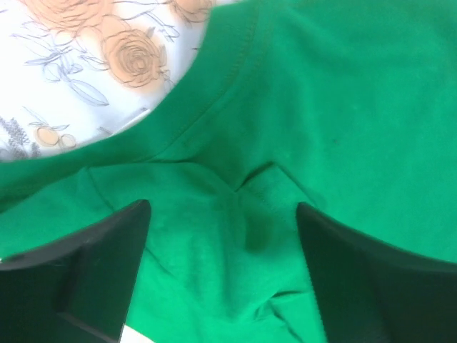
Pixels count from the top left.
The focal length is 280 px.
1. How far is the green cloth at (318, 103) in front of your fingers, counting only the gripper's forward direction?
4.8 cm
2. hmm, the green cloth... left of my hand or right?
right
